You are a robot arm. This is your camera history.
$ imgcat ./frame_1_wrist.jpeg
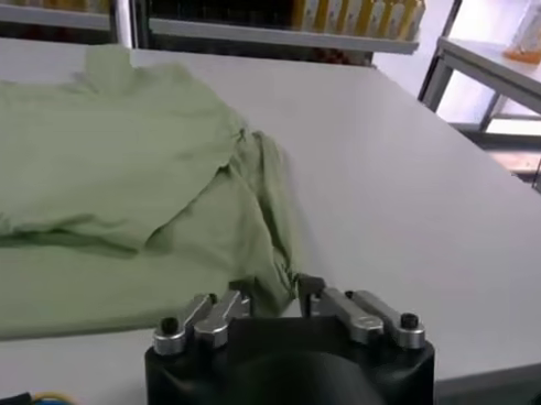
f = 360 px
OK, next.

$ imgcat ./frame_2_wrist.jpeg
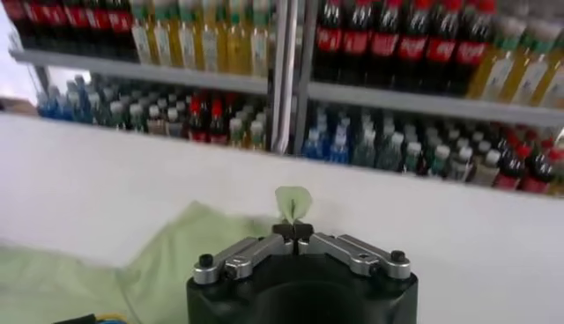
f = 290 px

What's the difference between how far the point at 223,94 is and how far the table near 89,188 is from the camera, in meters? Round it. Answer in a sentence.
The point at 223,94 is 0.77 m farther back.
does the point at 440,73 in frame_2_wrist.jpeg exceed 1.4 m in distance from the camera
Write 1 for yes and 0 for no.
0
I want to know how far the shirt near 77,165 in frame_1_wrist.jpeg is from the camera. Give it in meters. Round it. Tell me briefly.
Roughly 0.31 m from the viewpoint.
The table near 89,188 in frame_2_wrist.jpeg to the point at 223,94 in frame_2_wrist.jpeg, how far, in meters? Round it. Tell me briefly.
About 0.81 m, straight-line.
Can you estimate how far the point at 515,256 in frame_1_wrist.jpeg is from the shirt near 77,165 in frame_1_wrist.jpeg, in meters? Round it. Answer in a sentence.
My estimate is 0.39 m.
